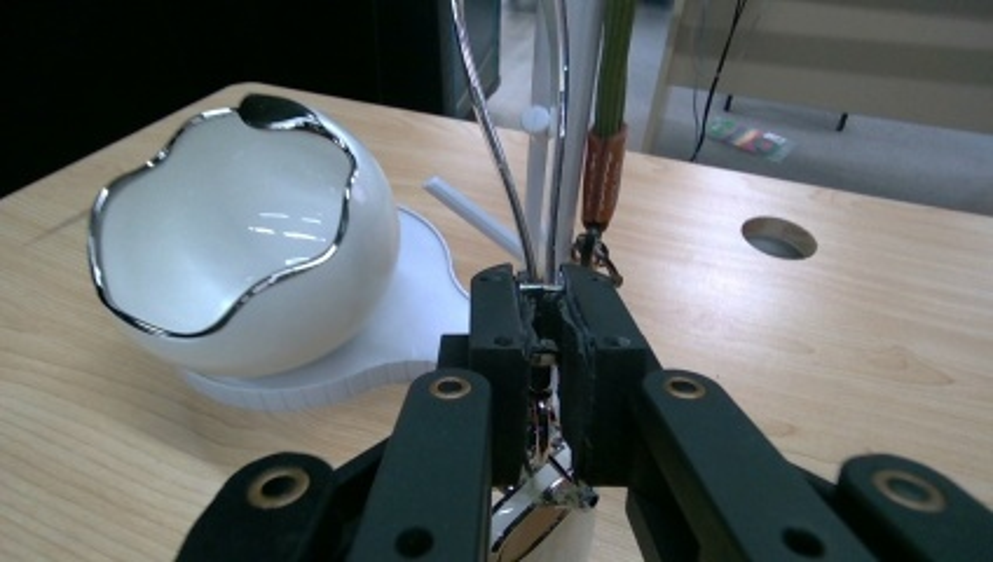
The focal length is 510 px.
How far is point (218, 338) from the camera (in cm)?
19.1
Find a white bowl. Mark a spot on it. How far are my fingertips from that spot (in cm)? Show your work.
Where the fingertips would meet: at (535, 310), depth ≈ 11.2 cm
White bowl: at (242, 230), depth ≈ 27.4 cm
Forward = object depth - fingertip depth = 27.4 - 11.2 = 16.2 cm
Right of the fingertips ≈ -14.5 cm
Down from the fingertips ≈ -3.3 cm
Distance = sqrt(forward^2 + right^2 + down^2) = sqrt(16.2^2 + (-14.5)^2 + (-3.3)^2) = 22.0 cm
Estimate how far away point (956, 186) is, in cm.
164.3
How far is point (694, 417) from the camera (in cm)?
6.5
